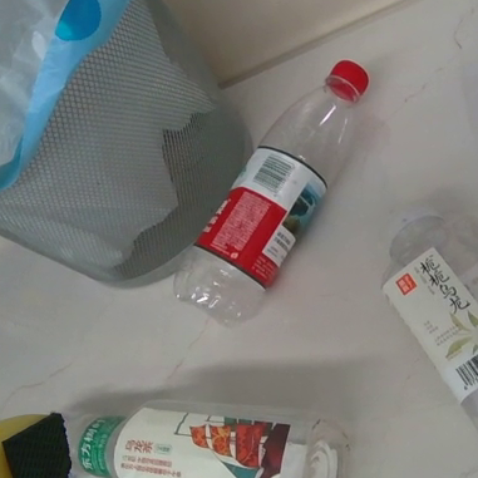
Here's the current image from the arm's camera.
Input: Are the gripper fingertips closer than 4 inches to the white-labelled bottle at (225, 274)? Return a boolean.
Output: false
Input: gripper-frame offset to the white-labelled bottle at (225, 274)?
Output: 2.2 inches to the left, 3.4 inches down, 9.1 inches forward
